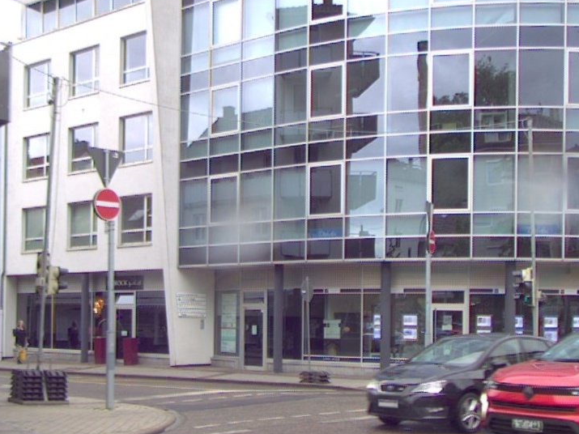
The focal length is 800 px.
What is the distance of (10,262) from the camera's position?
1327 inches

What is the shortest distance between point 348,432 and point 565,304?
75.7 feet

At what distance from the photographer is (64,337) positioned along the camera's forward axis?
3420cm

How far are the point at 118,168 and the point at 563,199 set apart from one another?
51.7 ft

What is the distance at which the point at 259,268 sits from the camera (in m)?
28.1

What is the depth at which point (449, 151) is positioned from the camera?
25035 millimetres

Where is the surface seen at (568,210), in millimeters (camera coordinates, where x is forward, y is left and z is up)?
(27164, -8838, 129)

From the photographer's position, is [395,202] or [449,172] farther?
[449,172]

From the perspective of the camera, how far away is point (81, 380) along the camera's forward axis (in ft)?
68.9

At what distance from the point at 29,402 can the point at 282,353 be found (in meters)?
13.4

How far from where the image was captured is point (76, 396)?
53.1 ft

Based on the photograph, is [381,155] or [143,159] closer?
[381,155]

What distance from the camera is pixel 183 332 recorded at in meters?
28.8

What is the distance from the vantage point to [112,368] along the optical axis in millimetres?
26674

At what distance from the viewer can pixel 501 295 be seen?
24.9 meters

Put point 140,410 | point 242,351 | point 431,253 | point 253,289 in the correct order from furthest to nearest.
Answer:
point 253,289, point 242,351, point 431,253, point 140,410

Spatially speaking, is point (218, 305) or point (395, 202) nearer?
point (395, 202)

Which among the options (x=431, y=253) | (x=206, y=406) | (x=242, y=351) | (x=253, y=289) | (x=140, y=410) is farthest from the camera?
(x=253, y=289)

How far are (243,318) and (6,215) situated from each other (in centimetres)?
1286

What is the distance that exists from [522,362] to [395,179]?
53.6ft

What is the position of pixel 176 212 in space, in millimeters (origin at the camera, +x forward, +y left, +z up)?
(29013, 4127, 182)

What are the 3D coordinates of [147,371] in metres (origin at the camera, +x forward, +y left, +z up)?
(25.96, 4.70, -4.91)

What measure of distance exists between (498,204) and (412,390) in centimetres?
1391
